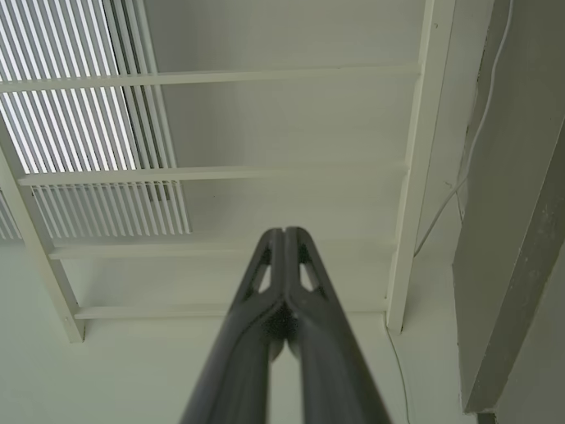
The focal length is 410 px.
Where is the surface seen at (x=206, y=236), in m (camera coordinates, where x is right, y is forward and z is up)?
(-0.221, 1.163, -0.071)

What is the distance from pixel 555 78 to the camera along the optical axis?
620 mm

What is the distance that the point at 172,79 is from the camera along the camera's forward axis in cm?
71.8

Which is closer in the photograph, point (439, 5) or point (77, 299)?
point (439, 5)

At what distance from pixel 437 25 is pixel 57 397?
1223 millimetres

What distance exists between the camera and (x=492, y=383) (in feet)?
3.10

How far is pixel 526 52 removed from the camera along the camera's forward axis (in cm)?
69.4

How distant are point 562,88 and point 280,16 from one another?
56.4cm

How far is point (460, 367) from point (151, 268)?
2.816ft

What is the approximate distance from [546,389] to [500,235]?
31.4cm

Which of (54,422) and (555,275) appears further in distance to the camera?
(54,422)

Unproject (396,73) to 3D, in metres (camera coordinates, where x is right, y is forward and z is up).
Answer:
(0.199, 0.705, 0.243)

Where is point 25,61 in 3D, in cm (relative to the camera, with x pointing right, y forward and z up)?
(-53.6, 80.6, 31.3)

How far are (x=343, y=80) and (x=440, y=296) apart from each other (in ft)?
1.99

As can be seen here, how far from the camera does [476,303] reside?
923 mm

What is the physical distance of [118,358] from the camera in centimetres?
106.8

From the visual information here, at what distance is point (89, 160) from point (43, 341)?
543mm

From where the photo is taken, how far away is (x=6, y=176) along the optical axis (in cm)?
81.1

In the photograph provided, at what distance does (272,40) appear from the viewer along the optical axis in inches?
35.69

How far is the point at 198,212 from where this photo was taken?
112.6 cm

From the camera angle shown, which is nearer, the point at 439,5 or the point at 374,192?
the point at 439,5
